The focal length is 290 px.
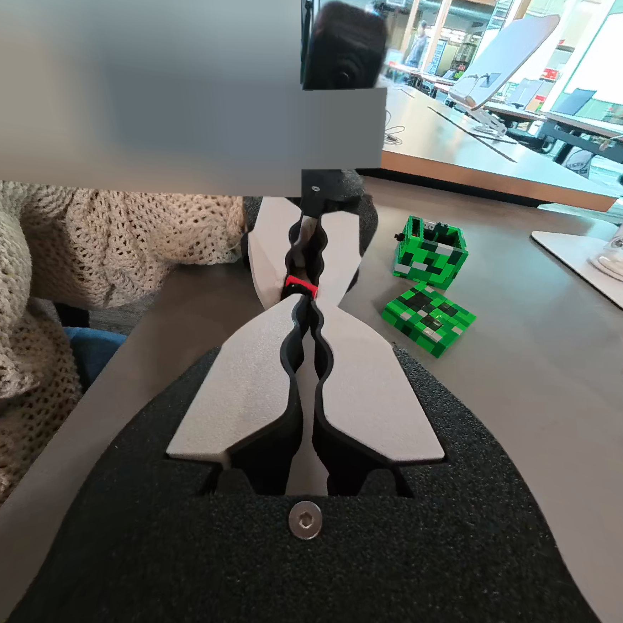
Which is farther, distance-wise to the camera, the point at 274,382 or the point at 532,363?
the point at 532,363

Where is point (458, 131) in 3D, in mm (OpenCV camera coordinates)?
(466, -566, 936)

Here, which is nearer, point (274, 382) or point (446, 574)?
point (446, 574)

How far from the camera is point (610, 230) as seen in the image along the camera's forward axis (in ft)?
1.944

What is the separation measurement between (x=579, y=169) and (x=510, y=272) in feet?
9.477

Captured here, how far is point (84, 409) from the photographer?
6.82 inches

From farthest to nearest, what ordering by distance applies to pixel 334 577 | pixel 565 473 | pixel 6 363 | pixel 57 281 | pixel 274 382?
pixel 57 281 → pixel 565 473 → pixel 6 363 → pixel 274 382 → pixel 334 577

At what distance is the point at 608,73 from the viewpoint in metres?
4.251

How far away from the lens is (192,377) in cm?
8.1

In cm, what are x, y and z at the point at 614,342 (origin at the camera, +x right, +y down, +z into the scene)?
(32.6, 3.4, 31.0)

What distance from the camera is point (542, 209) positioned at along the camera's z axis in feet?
2.060

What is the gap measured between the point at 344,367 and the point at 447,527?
46 millimetres

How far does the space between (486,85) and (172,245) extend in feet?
3.491

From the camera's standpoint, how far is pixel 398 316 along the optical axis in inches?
10.48

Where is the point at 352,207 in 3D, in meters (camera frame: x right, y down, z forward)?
(0.029, -0.073, 0.206)

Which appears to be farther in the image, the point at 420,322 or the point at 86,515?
the point at 420,322

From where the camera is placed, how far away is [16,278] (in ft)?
0.572

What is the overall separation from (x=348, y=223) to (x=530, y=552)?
0.175 metres

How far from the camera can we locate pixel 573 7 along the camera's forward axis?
4.409 metres

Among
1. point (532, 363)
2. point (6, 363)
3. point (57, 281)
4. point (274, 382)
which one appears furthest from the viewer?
point (57, 281)

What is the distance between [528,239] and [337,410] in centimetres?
56.4

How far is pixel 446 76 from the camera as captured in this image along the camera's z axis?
16.798 feet

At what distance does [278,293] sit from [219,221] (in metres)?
0.152
